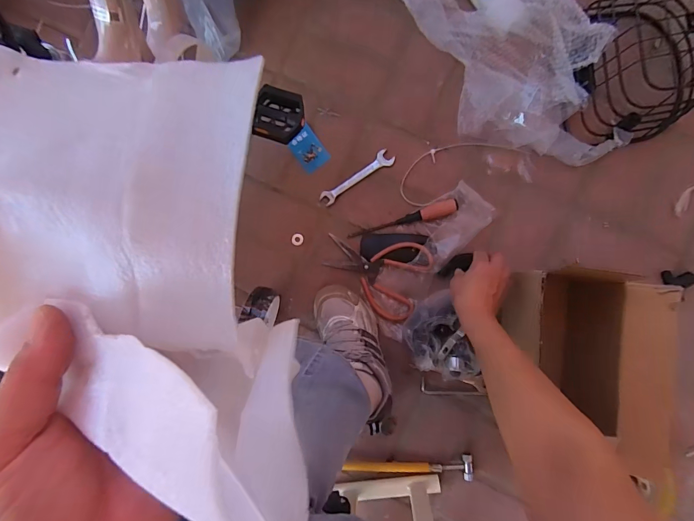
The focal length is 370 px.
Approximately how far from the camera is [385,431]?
0.66 meters

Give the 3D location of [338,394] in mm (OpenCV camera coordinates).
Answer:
(-10, 156, 426)

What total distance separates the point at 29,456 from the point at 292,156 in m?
0.61

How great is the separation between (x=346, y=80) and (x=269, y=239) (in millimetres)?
330

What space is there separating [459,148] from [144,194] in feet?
2.07

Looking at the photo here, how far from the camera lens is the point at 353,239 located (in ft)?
2.21

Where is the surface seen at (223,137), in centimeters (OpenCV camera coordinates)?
(-4.5, -4.5, 13.3)

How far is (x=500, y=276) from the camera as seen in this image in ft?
1.79

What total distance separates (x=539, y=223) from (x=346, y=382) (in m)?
0.46

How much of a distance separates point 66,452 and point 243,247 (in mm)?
564

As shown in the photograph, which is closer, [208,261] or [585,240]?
[208,261]

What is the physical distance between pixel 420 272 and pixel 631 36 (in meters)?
0.46

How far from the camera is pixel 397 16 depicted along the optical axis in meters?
0.67

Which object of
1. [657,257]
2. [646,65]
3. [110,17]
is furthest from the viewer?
[657,257]

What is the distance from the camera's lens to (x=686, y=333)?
2.151 ft

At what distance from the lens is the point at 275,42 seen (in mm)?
684

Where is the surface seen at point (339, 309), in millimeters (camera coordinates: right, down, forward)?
(-13, 84, 635)

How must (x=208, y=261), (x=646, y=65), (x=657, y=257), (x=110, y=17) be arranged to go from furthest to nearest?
(x=657, y=257), (x=646, y=65), (x=110, y=17), (x=208, y=261)

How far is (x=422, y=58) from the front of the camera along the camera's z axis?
0.68m

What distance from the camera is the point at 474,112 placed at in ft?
2.07

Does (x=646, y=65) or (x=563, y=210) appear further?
(x=563, y=210)

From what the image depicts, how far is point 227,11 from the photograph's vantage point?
674mm
